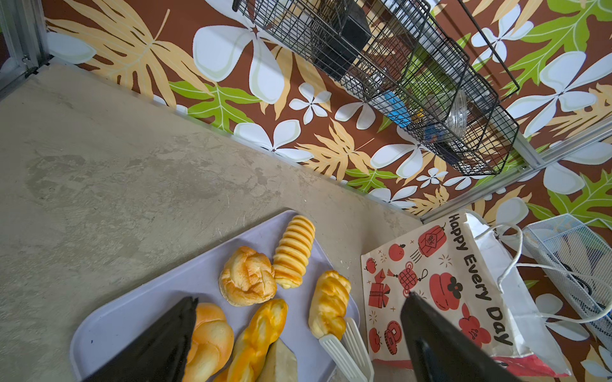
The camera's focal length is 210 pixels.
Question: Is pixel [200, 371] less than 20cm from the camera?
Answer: no

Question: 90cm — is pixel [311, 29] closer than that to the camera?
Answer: yes

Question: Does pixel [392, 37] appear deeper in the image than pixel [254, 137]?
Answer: no

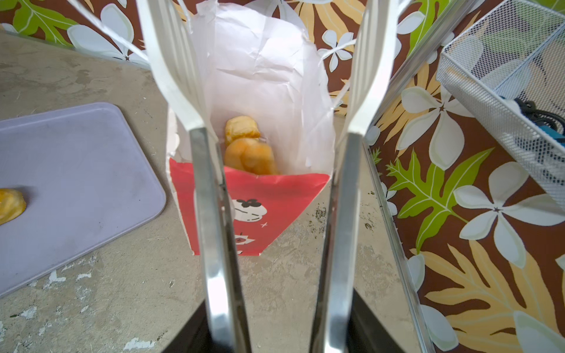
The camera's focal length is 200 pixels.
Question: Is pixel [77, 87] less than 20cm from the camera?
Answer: no

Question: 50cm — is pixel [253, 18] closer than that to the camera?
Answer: yes

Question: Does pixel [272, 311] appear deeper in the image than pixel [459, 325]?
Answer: no

